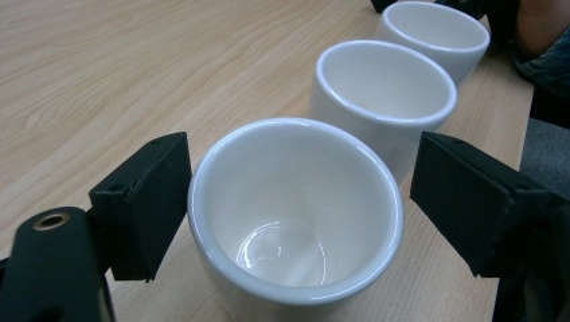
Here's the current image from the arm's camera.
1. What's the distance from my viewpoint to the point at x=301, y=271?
~0.139 m
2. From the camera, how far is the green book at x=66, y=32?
I can't see the green book here.
